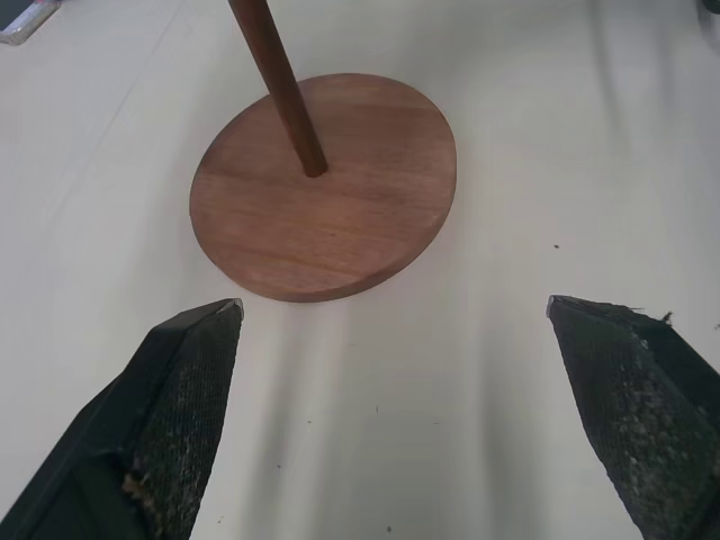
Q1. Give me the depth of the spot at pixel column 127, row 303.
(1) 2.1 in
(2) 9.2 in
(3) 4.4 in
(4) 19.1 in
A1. (2)

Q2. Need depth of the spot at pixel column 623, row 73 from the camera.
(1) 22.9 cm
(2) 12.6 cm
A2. (1)

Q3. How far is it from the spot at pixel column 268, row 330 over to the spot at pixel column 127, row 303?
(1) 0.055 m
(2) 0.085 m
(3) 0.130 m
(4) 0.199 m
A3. (2)

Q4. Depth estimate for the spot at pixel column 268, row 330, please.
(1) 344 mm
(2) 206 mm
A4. (2)

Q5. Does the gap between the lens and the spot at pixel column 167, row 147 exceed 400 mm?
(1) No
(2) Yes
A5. (1)

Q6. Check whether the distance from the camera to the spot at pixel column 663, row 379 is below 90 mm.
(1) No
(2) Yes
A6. (2)

